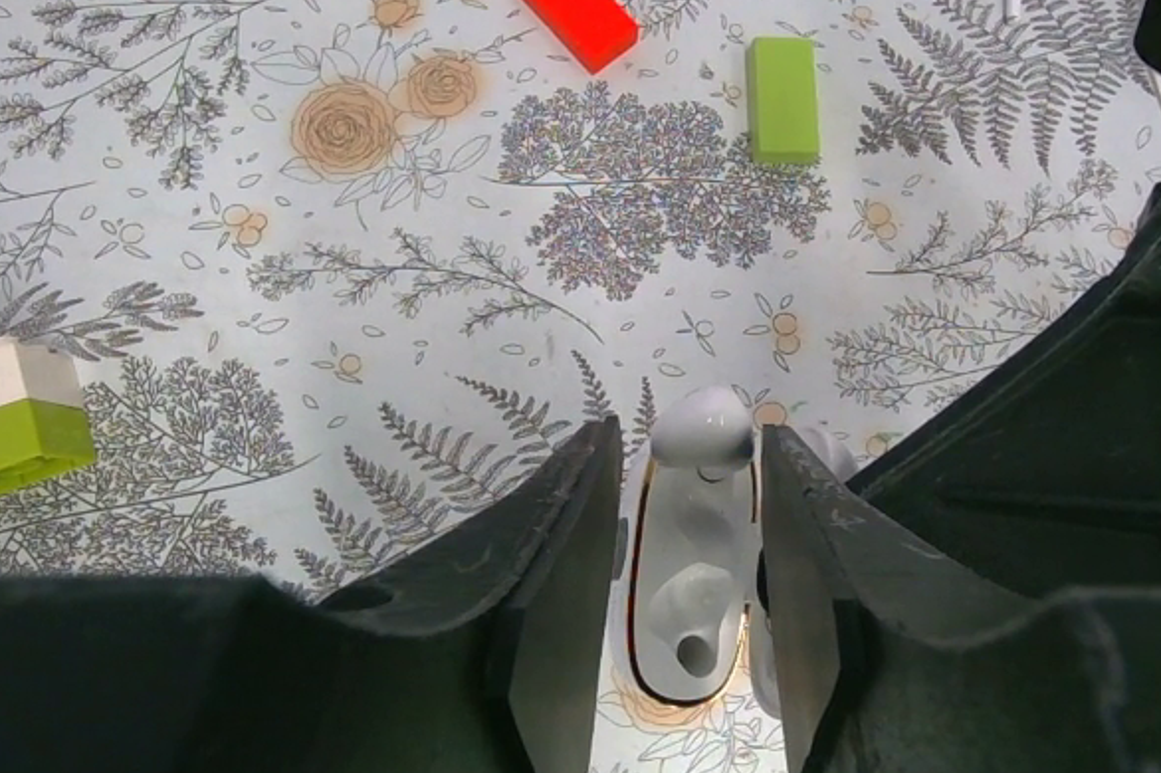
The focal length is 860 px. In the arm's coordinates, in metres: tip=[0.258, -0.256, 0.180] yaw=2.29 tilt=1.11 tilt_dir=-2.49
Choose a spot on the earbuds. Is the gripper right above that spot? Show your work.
Earbuds: at (708, 427)
Where the gripper would land: (687, 443)
Error right in the image ~ 0.003 m
Error up in the image ~ 0.002 m
Image right, in the arm's axes = (cos(yaw), sin(yaw)) = (cos(2.29), sin(2.29)) = (-0.659, 0.752)
Image up, in the arm's axes = (-sin(yaw), cos(yaw)) = (-0.752, -0.659)
Move = error right * image right + error up * image up = 0.003 * (-0.659, 0.752) + 0.002 * (-0.752, -0.659) = (-0.003, 0.001) m
Target = tip + move = (0.258, -0.256) + (-0.003, 0.001) = (0.255, -0.255) m
Length of the move = sqrt((-0.003)**2 + 0.001**2) = 0.003 m
Lined up (within 0.02 m)? 0.003 < 0.02, so yes
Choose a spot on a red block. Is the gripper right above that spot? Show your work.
Red block: at (579, 2)
Where the gripper would land: (687, 443)
Error right in the image ~ -0.025 m
Error up in the image ~ 0.190 m
Image right, in the arm's axes = (cos(yaw), sin(yaw)) = (cos(2.29), sin(2.29)) = (-0.659, 0.752)
Image up, in the arm's axes = (-sin(yaw), cos(yaw)) = (-0.752, -0.659)
Move = error right * image right + error up * image up = -0.025 * (-0.659, 0.752) + 0.190 * (-0.752, -0.659) = (-0.126, -0.144) m
Target = tip + move = (0.258, -0.256) + (-0.126, -0.144) = (0.132, -0.400) m
Length of the move = sqrt((-0.126)**2 + (-0.144)**2) = 0.191 m
Lined up (within 0.02 m)? 0.191 >= 0.02, so no
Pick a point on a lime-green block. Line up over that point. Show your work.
Lime-green block: at (779, 98)
Where the gripper would land: (687, 443)
Error right in the image ~ 0.055 m
Error up in the image ~ 0.154 m
Image right, in the arm's axes = (cos(yaw), sin(yaw)) = (cos(2.29), sin(2.29)) = (-0.659, 0.752)
Image up, in the arm's axes = (-sin(yaw), cos(yaw)) = (-0.752, -0.659)
Move = error right * image right + error up * image up = 0.055 * (-0.659, 0.752) + 0.154 * (-0.752, -0.659) = (-0.152, -0.060) m
Target = tip + move = (0.258, -0.256) + (-0.152, -0.060) = (0.106, -0.316) m
Length of the move = sqrt((-0.152)**2 + (-0.060)**2) = 0.163 m
Lined up before the move (within 0.02 m)? 0.163 >= 0.02, so no
